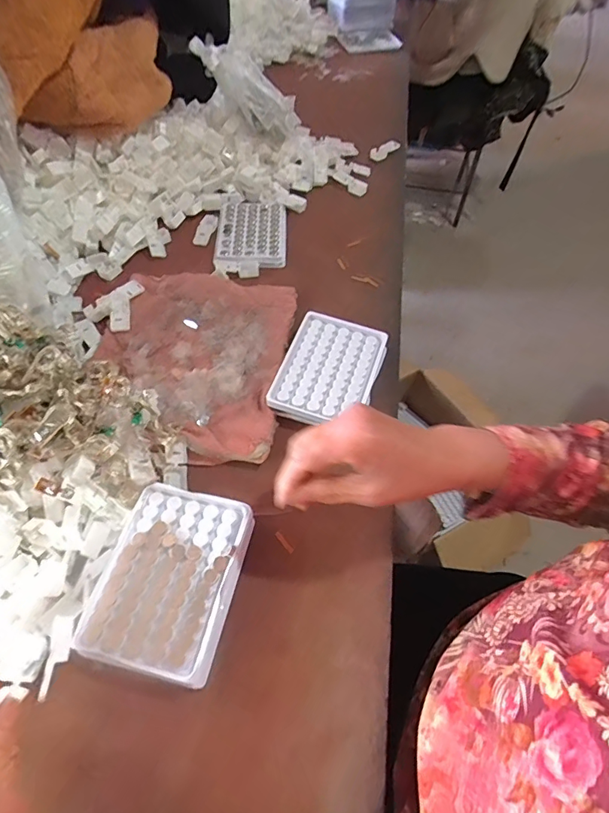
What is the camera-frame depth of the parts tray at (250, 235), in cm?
61.4
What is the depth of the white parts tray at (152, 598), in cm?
35.3
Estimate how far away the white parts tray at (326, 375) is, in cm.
47.0
